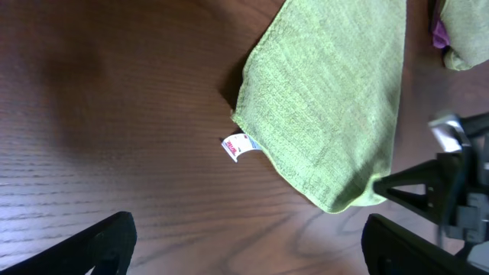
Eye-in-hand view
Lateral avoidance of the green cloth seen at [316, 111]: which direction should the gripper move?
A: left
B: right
A
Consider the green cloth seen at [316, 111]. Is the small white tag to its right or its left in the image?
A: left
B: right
A
